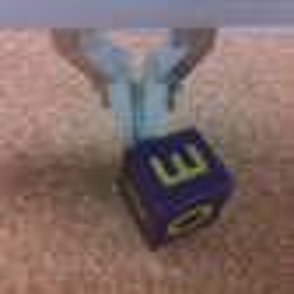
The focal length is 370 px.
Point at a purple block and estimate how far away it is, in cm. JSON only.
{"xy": [176, 183], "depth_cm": 14.9}
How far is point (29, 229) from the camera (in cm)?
16.8
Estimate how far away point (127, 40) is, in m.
0.282
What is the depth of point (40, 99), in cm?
22.9
